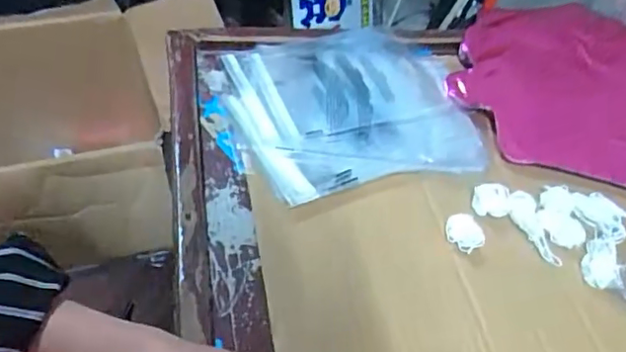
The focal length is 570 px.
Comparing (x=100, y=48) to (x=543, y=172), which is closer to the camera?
(x=543, y=172)

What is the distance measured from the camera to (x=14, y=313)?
25.7 centimetres

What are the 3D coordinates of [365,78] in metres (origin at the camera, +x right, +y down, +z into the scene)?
(0.049, -0.091, 0.527)

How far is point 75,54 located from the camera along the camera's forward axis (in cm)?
77.7

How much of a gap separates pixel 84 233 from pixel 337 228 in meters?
0.38

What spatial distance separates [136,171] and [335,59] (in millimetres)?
278

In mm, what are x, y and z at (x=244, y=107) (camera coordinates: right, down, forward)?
(-59, -59, 487)

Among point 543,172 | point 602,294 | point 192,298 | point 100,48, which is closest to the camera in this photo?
point 192,298

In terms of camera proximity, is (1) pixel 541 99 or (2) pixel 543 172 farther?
(1) pixel 541 99

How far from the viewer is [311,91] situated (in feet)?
1.68

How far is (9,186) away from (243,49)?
0.31 m

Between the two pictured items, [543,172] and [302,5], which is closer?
[543,172]

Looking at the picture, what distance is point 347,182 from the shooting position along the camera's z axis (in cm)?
44.4

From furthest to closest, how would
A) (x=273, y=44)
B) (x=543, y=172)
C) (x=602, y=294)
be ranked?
1. (x=273, y=44)
2. (x=543, y=172)
3. (x=602, y=294)

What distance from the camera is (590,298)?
1.370 ft

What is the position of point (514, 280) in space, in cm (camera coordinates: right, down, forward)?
(15.1, 7.8, 42.4)

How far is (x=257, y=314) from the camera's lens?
376mm

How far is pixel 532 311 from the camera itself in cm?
41.3

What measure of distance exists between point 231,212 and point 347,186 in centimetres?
9.2

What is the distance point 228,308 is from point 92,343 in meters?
0.13

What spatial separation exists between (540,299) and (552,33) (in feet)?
1.04

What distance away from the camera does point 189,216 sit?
1.301ft

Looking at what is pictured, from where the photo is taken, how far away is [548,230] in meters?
0.44
